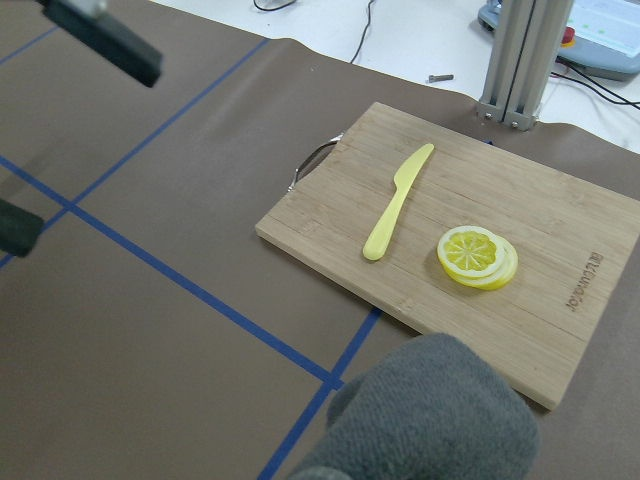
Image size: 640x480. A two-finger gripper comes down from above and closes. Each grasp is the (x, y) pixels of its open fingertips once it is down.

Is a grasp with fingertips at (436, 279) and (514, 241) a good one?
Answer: Yes

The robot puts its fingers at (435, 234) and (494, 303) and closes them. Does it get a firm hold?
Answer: Yes

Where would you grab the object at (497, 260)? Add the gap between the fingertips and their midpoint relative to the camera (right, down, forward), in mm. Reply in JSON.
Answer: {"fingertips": [[428, 250], [524, 276]], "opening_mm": 90, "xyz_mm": [146, 23, 440]}

